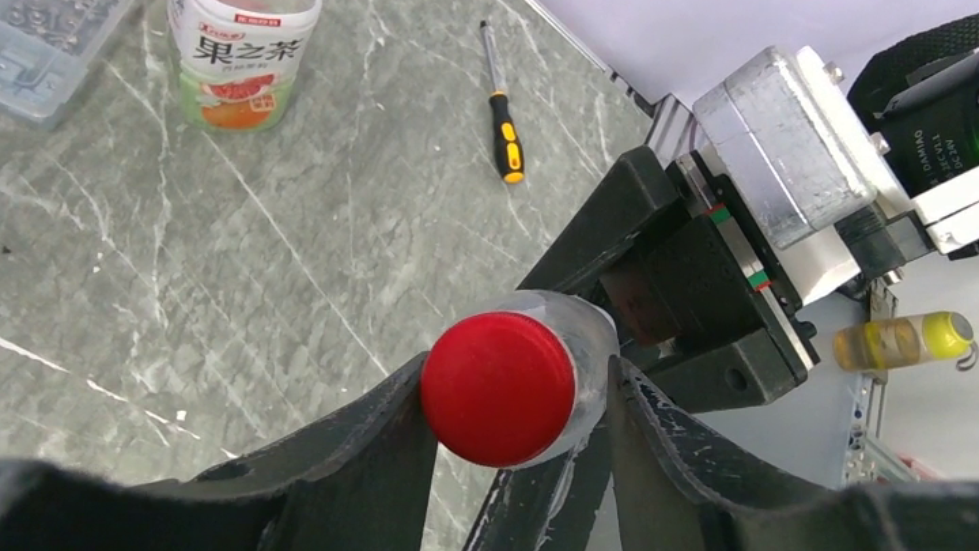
In image terms, the vertical direction the screwdriver at pixel (x=506, y=142) must move to reach the red cap at pixel (x=498, y=380) is down.
Pushing the red cap at pixel (x=498, y=380) to the screwdriver at pixel (x=506, y=142) moves it, in depth from the camera, farther
